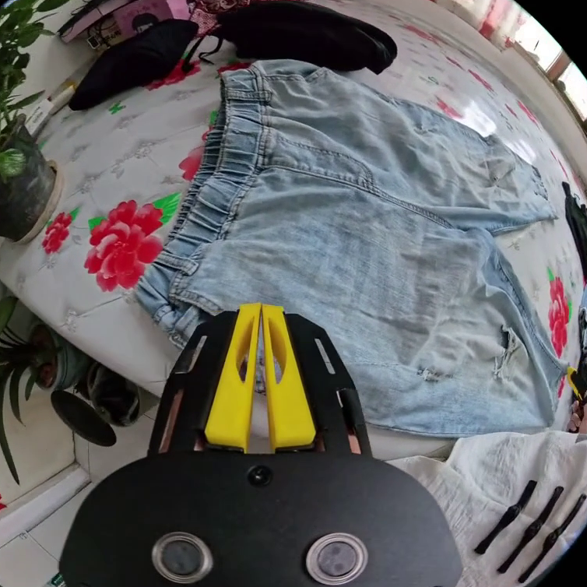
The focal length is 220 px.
What's the camera's distance to point 297,342, in m? Reply in plain English. 0.096m.
Say the depth of point 213,252. Measure in m. Reply in plain English. Its depth is about 0.208m.
Please report the distance between the lens and point 381,420. Measure in m. Reply in plain English. Somewhere near 0.199m.
What is the distance between the camera and point 246,113, in m? Reply in plain English. Estimated at 0.233m.
Measure point 291,220 to point 297,342, straight line. Measure in m. Reply in plain English. The distance is about 0.168m.
